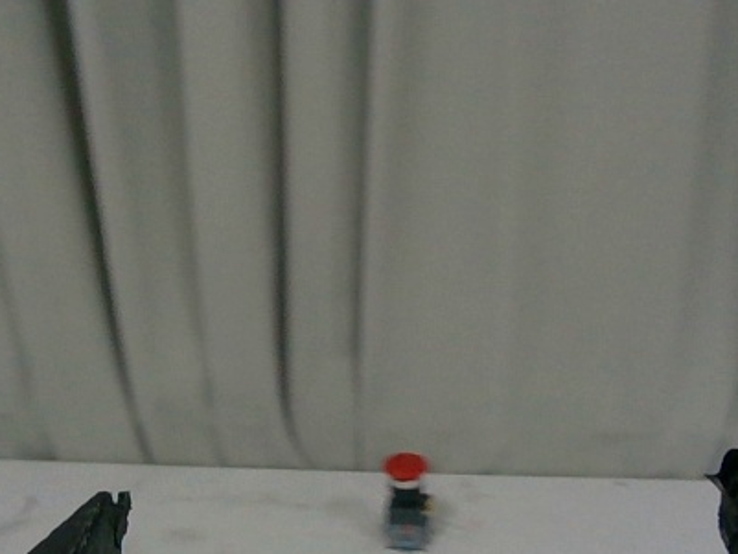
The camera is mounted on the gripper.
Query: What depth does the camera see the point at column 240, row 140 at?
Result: 60.6cm
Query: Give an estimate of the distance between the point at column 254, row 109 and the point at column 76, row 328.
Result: 28.1cm
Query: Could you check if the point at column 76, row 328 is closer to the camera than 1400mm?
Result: Yes
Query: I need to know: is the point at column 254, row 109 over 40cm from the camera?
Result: Yes
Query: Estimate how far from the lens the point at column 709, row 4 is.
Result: 54.5cm
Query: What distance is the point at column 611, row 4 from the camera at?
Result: 55.0cm
